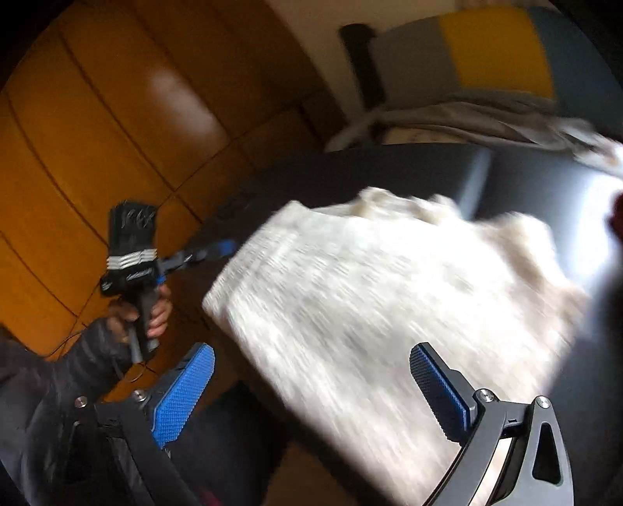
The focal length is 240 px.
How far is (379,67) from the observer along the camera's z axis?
80.3 cm

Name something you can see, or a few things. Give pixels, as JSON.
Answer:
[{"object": "sweater", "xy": [390, 303]}]

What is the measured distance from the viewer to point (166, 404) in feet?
0.215

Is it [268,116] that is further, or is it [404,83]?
[268,116]

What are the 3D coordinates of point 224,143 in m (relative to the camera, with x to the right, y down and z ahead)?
(-0.416, -0.599, 0.982)

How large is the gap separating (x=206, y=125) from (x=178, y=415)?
46.68 inches

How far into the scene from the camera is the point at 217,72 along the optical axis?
832 millimetres

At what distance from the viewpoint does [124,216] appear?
237 mm

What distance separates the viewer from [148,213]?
0.856 ft

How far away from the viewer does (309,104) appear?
48.03 inches

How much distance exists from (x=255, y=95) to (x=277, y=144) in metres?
0.312

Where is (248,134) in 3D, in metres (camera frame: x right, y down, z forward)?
(-0.316, -0.677, 1.047)

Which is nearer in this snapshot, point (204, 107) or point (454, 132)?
point (454, 132)

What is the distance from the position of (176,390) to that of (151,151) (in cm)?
109.7

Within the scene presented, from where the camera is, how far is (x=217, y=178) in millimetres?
1011

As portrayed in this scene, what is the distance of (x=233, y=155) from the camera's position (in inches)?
40.44

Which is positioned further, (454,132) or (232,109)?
(232,109)

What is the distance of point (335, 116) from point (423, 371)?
5.432ft
